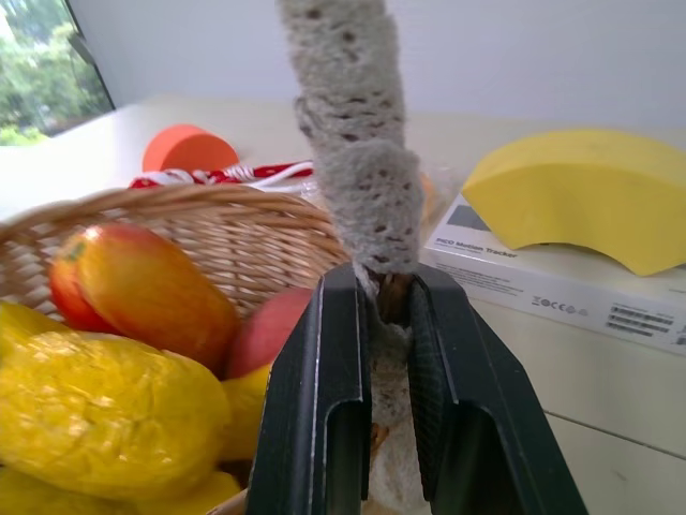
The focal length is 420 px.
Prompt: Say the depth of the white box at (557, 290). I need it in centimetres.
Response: 24.8 cm

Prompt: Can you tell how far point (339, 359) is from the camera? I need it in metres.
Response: 0.063 m

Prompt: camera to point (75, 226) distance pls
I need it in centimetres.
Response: 20.9 cm

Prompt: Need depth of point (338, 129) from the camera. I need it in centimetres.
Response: 6.9 cm

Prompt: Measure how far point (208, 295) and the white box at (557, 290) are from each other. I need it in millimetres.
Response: 197 mm

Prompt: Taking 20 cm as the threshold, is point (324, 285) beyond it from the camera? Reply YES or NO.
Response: NO

